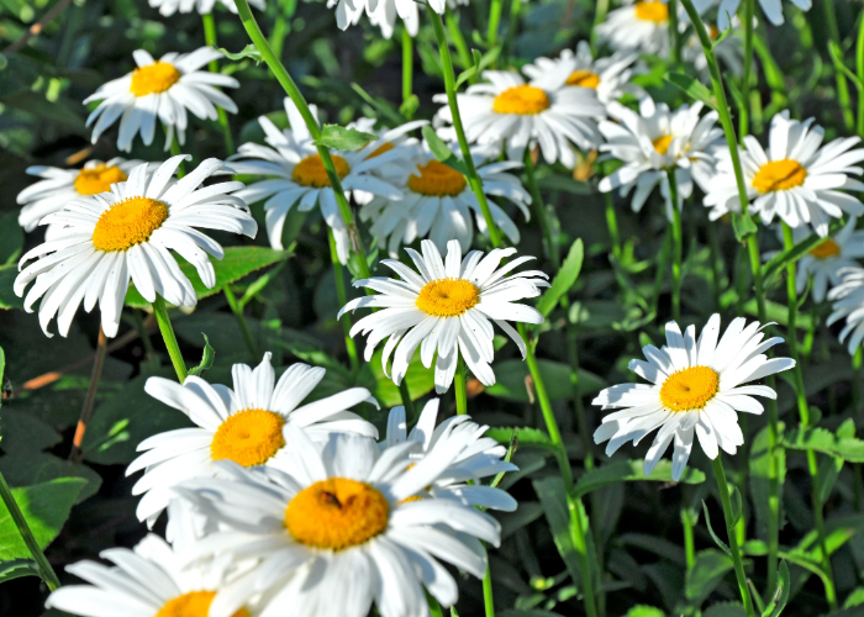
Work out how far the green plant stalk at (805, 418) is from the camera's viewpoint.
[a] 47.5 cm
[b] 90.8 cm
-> [a]
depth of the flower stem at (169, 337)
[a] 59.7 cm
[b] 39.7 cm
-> [b]
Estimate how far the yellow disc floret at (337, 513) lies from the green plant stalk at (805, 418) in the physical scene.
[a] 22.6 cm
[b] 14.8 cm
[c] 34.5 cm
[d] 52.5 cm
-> [a]
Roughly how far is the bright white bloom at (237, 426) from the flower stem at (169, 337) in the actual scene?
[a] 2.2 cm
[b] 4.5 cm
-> [b]
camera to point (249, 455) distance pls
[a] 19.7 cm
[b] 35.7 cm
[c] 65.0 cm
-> [b]
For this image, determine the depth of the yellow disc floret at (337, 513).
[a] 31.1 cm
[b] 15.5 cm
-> [a]
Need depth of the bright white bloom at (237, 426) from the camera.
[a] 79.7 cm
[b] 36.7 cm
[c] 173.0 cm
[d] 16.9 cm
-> [b]
